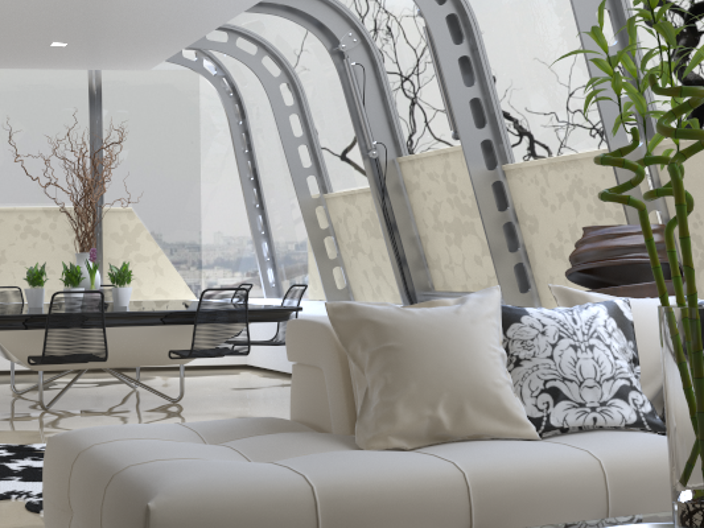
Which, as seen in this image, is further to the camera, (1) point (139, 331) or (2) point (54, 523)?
(1) point (139, 331)

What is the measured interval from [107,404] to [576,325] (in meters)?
5.86

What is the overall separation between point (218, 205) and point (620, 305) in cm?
869

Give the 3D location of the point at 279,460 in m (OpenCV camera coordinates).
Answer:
(-0.22, 0.59, 3.50)

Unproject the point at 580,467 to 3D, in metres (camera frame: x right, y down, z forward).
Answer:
(0.66, 0.59, 3.43)

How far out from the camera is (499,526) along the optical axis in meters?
3.28

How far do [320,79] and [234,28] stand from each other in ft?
3.06

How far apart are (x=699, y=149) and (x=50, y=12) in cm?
678

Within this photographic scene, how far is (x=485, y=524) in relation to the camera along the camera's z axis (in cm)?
326

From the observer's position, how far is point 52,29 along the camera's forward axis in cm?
889

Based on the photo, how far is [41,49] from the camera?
967 cm

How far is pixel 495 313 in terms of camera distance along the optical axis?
12.8ft

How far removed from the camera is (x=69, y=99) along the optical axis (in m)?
11.9

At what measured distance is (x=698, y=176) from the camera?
21.1 feet

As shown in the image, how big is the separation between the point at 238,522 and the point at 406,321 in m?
1.05

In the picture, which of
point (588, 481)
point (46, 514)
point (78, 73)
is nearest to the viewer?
point (588, 481)

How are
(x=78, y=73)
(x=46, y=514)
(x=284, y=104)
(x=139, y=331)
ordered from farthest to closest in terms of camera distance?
1. (x=78, y=73)
2. (x=284, y=104)
3. (x=139, y=331)
4. (x=46, y=514)

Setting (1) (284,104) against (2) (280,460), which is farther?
(1) (284,104)

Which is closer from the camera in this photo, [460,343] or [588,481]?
[588,481]

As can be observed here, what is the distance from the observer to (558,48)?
729cm

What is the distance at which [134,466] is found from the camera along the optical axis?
10.8 feet

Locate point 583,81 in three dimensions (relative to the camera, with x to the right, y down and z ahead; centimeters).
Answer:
(140, -111, 717)

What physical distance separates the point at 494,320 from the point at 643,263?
2009mm
